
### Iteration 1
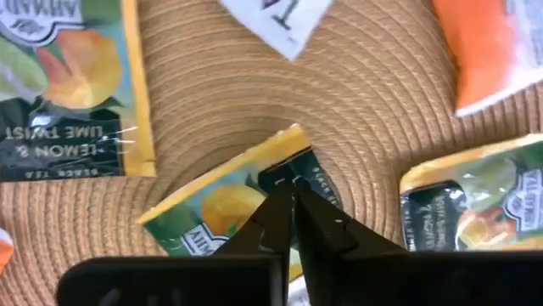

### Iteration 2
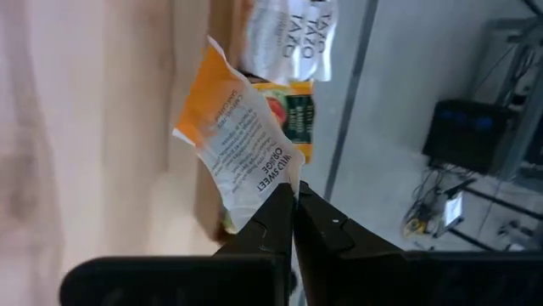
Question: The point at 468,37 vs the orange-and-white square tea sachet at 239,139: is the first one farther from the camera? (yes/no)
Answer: yes

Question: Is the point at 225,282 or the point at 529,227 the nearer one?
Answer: point at 225,282

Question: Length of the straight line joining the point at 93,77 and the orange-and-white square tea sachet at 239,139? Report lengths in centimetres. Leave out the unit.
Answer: 17

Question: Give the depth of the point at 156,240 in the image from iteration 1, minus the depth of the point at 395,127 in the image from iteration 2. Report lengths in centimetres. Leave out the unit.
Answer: -187

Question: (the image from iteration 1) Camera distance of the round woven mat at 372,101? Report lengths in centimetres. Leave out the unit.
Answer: 13

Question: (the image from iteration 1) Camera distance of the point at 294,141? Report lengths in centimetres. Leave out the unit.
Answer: 12

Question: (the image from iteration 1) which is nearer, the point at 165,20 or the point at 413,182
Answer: point at 165,20

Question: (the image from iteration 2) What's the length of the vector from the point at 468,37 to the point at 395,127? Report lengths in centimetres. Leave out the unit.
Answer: 99

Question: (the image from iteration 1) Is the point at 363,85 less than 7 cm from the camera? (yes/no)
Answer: no

